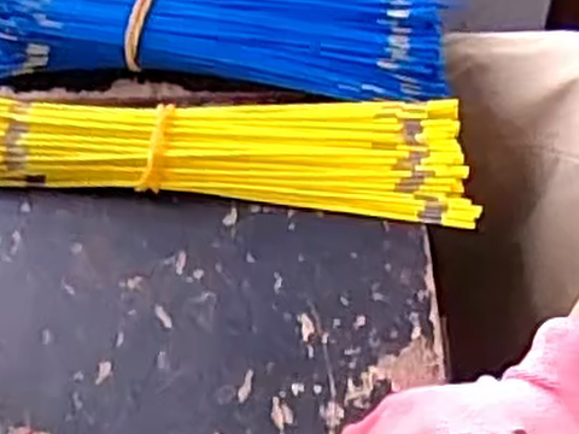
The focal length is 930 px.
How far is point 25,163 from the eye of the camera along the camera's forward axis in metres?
0.453

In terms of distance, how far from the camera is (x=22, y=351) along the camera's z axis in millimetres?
404

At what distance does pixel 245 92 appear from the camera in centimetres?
48.5

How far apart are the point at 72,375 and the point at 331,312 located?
11.1cm

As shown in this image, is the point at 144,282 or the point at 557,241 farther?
the point at 557,241

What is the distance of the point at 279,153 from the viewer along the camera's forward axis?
439 millimetres

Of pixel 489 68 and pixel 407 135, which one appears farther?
pixel 489 68

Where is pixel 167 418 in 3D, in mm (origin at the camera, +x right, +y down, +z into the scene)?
(-49, 81, 376)

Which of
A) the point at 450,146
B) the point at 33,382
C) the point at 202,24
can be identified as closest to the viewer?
the point at 33,382

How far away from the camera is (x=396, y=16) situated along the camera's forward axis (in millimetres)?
487

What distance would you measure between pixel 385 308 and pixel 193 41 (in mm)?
179

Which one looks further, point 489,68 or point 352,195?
point 489,68

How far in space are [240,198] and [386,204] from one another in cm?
6.9

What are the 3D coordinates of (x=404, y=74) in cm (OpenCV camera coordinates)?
(5.9, -7.3, 47.0)

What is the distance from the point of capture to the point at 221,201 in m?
0.443

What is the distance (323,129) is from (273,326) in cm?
10.5

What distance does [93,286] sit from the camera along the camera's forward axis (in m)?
0.421

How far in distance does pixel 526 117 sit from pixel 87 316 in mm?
259

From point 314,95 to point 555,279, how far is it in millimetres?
166

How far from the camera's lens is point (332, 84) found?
0.473 m

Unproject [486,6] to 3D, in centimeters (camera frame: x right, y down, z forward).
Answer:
(30.2, -32.3, 141.2)

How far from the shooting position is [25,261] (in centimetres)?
43.3

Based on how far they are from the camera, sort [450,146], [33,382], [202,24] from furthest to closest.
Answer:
1. [202,24]
2. [450,146]
3. [33,382]
